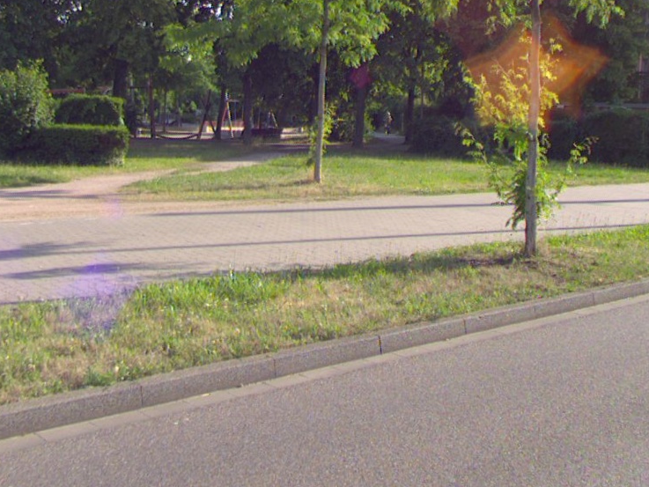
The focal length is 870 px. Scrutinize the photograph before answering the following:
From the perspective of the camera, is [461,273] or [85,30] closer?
[461,273]

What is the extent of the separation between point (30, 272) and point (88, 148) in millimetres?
14871

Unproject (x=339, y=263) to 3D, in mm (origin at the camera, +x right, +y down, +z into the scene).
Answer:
(124, 178, 8605)

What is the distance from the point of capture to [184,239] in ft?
31.9

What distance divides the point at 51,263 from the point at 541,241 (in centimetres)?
518

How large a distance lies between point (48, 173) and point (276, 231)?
26.6ft

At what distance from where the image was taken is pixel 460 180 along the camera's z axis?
19.7m

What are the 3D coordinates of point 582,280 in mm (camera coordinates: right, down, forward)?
(2413, 308, 8705)

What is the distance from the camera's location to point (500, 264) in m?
9.28

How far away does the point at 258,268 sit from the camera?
26.4 ft

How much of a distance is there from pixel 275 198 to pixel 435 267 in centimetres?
602

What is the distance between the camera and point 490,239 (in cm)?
1086

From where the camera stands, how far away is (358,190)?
640 inches

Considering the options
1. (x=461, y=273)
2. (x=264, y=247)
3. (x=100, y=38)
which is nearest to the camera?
(x=461, y=273)

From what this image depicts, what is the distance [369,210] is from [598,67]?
26137mm

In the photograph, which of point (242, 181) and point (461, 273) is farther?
point (242, 181)

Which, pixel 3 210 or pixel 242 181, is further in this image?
pixel 242 181

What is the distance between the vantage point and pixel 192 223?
10822mm

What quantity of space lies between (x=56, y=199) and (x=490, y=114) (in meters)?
6.74

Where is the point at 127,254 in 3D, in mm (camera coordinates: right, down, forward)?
(-1954, 108, 8543)

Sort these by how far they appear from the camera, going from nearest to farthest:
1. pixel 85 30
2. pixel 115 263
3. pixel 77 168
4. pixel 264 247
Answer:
pixel 115 263, pixel 264 247, pixel 77 168, pixel 85 30

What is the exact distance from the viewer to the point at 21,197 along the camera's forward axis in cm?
1324

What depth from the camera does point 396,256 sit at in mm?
9126
